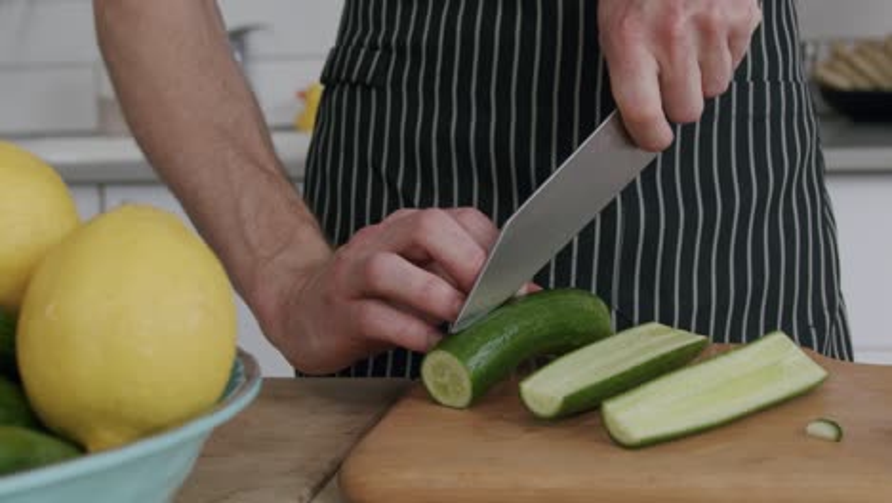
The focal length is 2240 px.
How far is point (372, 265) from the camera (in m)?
1.109
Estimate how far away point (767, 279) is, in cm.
129.4
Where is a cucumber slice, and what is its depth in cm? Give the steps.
Position in the image: (711, 391)
Edge pixels: (607, 427), (810, 359)
Apparent size = sqrt((810 - 607)^2 + (427 - 359)^2) = 214 px
Actual size ≈ 10.1 cm
Distance from the camera = focal length * actual size / apparent size = 2240 * 10.1 / 214 = 105.7 cm
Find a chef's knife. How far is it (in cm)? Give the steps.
Position in the image: (555, 216)
Edge pixels: (450, 330), (628, 136)
Apparent size = sqrt((628 - 450)^2 + (330 - 136)^2) = 263 px
Actual size ≈ 13.1 cm
Distance from the camera = focal length * actual size / apparent size = 2240 * 13.1 / 263 = 111.6 cm
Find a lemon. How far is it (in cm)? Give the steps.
Position in the image: (126, 328)
Edge pixels: (73, 439), (178, 220)
Apparent size = sqrt((178 - 73)^2 + (439 - 220)^2) = 243 px
Actual size ≈ 8.9 cm
Distance from the camera = focal length * actual size / apparent size = 2240 * 8.9 / 243 = 82.0 cm
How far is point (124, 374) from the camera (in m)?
0.813
